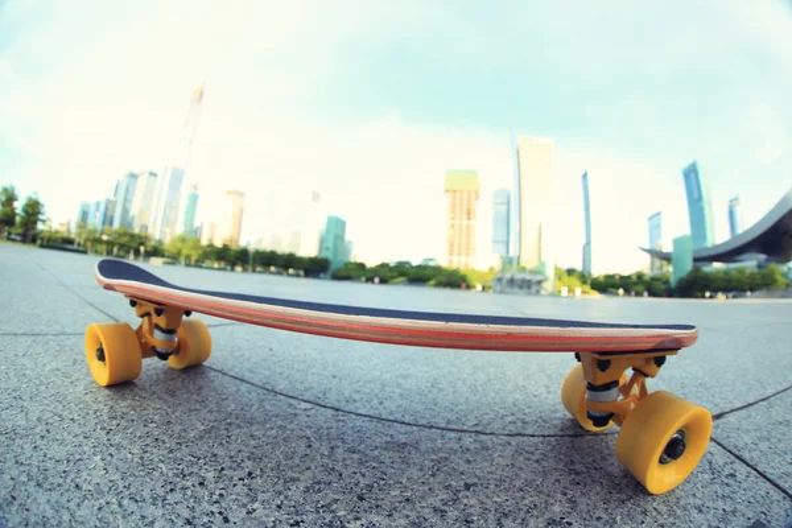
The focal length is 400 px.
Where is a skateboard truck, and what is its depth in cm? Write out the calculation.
Position in the image: (638, 415)
Endpoints: (576, 354), (693, 467)
Size in pixels = √((693 − 576)² + (467 − 354)²) = 163 px
True size ≈ 12.0 cm
Distance from the camera = focal length × true size / size in pixels = 400 × 12.0 / 163 = 29.4 cm
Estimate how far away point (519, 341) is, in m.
0.256
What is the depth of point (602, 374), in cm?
31.6
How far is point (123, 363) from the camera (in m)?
0.392
